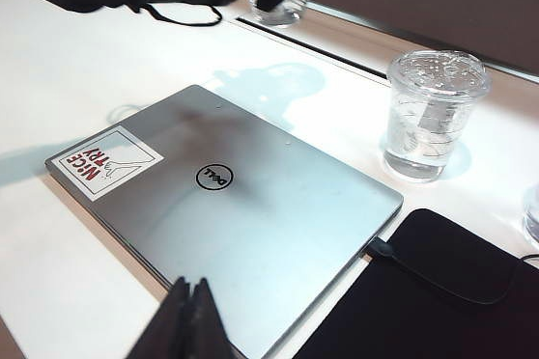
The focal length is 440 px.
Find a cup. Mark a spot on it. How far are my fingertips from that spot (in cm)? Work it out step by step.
Where the fingertips would meet: at (194, 296), depth ≈ 9.6 cm
Cup: at (437, 84), depth ≈ 41.9 cm
Forward = object depth − fingertip depth = 41.9 − 9.6 = 32.3 cm
Right of the fingertips ≈ 20.1 cm
Down from the fingertips ≈ -7.7 cm
Total distance = √(forward² + right² + down²) = √(32.3² + 20.1² + (-7.7)²) = 38.8 cm
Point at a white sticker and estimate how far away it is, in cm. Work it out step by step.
Pixel: (99, 165)
Edges: (72, 181), (140, 140)
Apparent span = √((140 − 72)² + (181 − 140)²) = 79 px
Physical span ≈ 8.9 cm
Distance = focal length × physical span ÷ apparent span = 440 × 8.9 ÷ 79 = 49.6 cm
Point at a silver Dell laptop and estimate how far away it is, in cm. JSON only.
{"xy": [212, 194], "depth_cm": 45.0}
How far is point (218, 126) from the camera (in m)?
0.541
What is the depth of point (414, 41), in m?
0.751
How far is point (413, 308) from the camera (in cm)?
36.2
